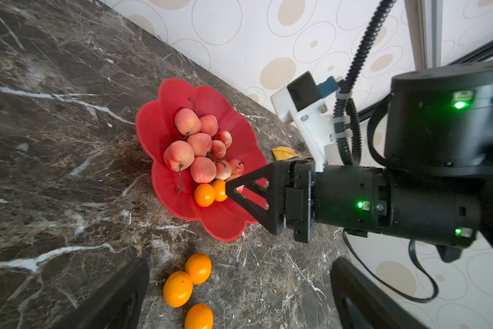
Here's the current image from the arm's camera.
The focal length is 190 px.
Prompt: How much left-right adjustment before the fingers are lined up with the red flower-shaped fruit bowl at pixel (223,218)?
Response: 0.9 in to the left

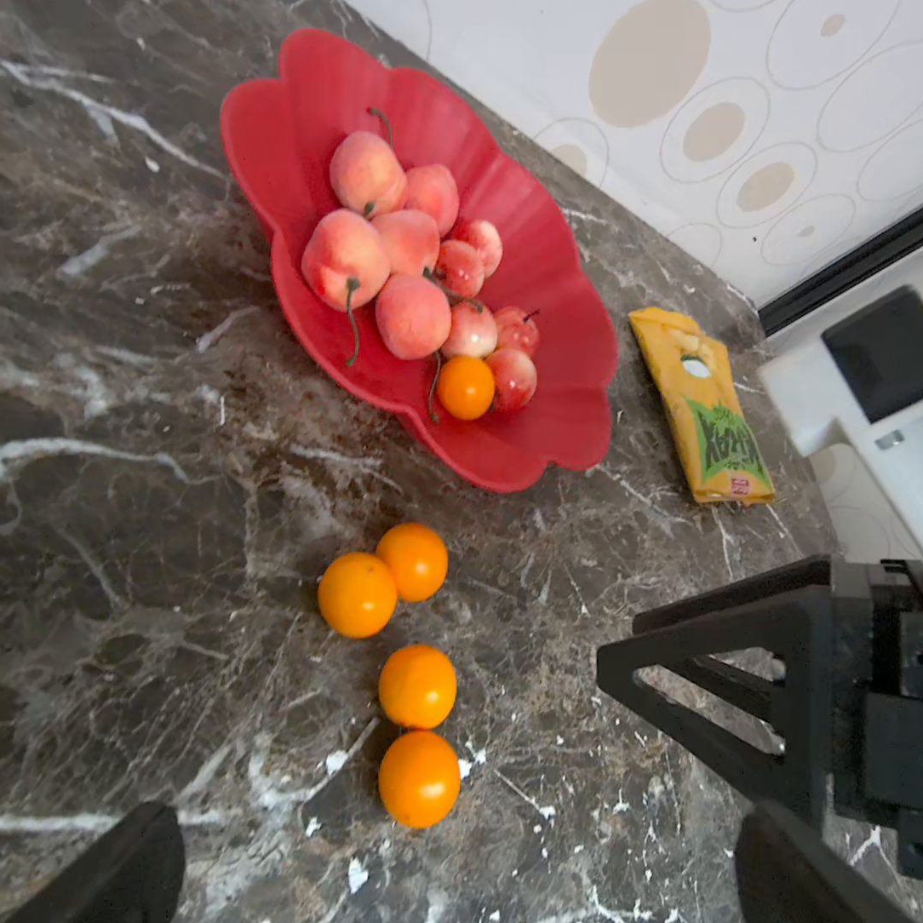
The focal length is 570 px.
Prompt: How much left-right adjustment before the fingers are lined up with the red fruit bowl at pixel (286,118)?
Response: 3.2 in to the left

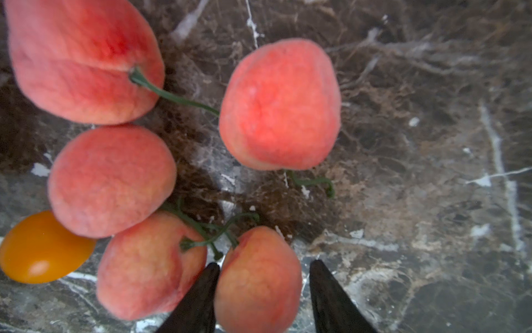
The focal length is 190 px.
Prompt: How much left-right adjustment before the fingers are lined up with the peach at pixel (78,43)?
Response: 2.0 in to the left

